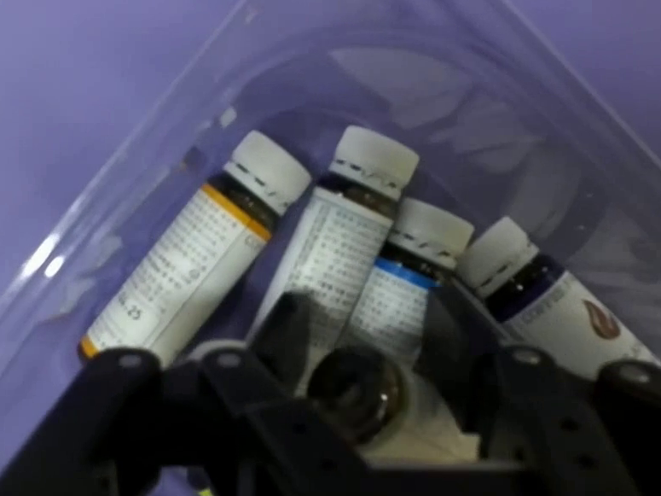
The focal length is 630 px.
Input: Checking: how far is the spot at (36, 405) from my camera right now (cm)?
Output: ~17.9 centimetres.
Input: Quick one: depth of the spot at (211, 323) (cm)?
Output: ~17.3 centimetres.
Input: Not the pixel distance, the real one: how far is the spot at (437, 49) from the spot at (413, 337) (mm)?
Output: ~85 millimetres.
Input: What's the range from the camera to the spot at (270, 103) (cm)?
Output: ~18.1 centimetres.
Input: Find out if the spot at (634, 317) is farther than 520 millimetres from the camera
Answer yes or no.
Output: No.
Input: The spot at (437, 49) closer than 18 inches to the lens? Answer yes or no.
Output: Yes.
